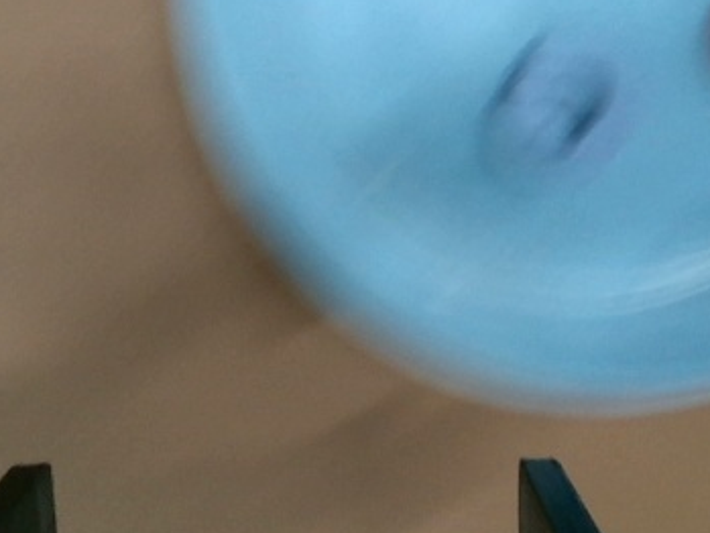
For this image, determine the depth of point [320, 336].
1: 338 millimetres 2: 902 millimetres 3: 207 millimetres 4: 552 millimetres
Answer: 3
Judging by depth only, is point [503, 102] nearer to the viewer than point [312, 517]?
1: Yes 2: No
Answer: 1
Now find how far point [320, 336] is from point [312, 517].
1: 18 millimetres 2: 98 millimetres 3: 55 millimetres 4: 31 millimetres
Answer: 3
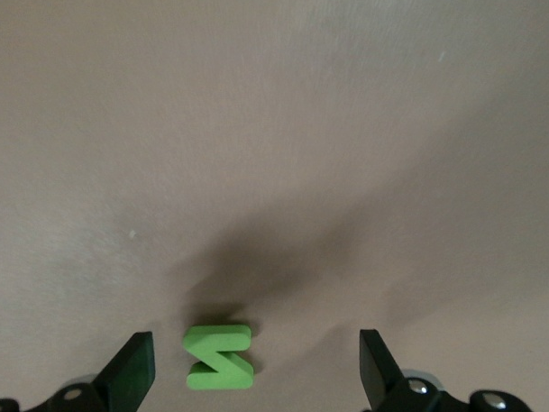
For this image, determine the depth of point [220, 189].
1: 155 millimetres 2: 73 millimetres 3: 35 millimetres
Answer: 1
Now find how far point [322, 369] is from point [471, 104].
1: 304 millimetres 2: 662 millimetres 3: 140 millimetres 4: 64 millimetres
Answer: 3
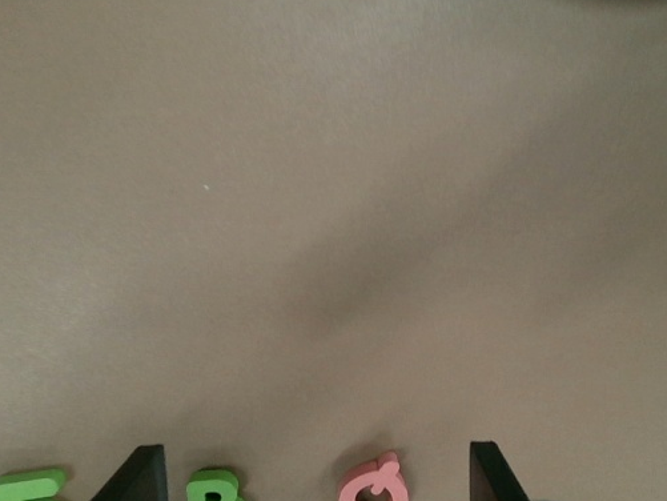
For this image, determine the depth of point [356, 467].
1: 111 millimetres 2: 240 millimetres
Answer: 2
Now find how far point [140, 319] is from point [356, 467].
1: 240 millimetres 2: 480 millimetres 3: 120 millimetres
Answer: 3
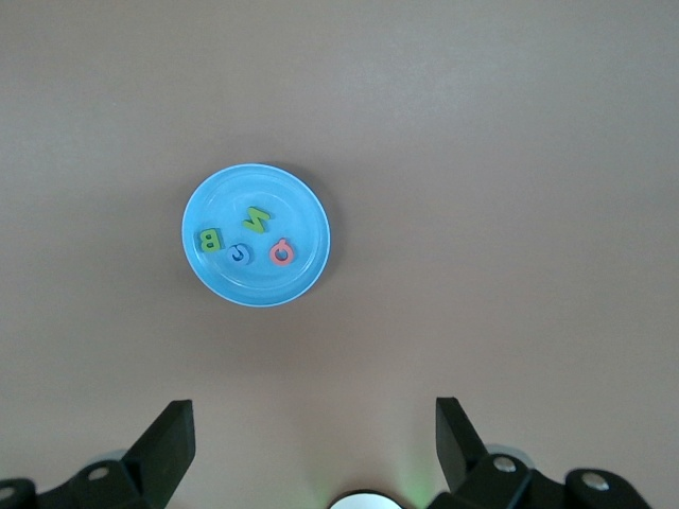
For this image, determine the depth of point [323, 194].
1: 313 millimetres 2: 555 millimetres 3: 982 millimetres 4: 177 millimetres
Answer: 2
Now find how far point [101, 279] is from point [525, 335].
1: 634 millimetres 2: 323 millimetres 3: 84 millimetres 4: 164 millimetres
Answer: 1
